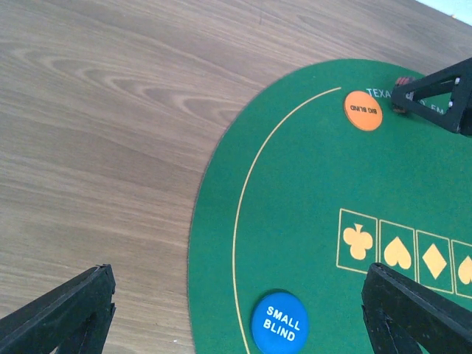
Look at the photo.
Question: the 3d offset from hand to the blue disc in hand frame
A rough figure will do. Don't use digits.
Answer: right: three centimetres; down: thirteen centimetres; forward: eight centimetres

